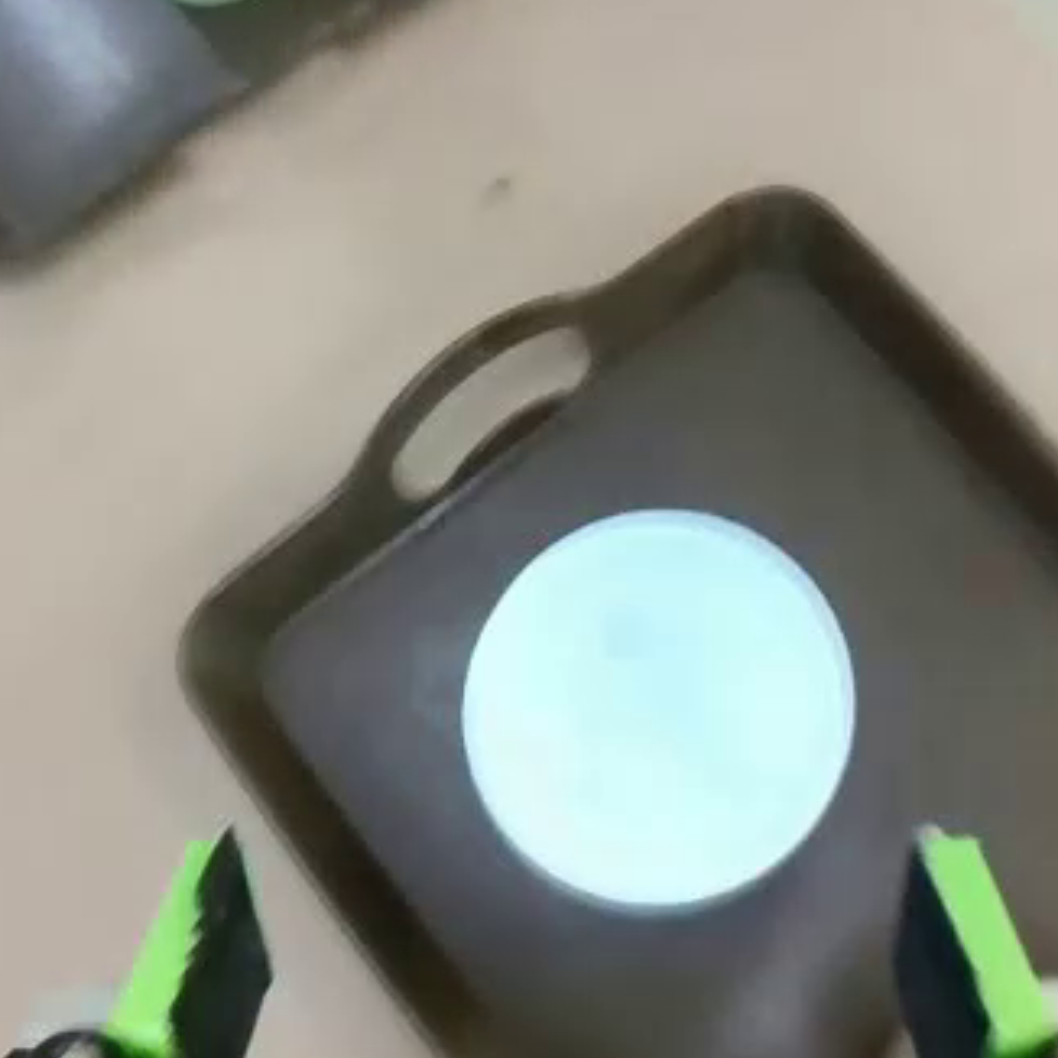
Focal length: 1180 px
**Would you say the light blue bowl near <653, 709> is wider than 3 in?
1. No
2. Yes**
2

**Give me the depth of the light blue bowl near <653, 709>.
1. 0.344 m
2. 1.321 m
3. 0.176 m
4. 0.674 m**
1

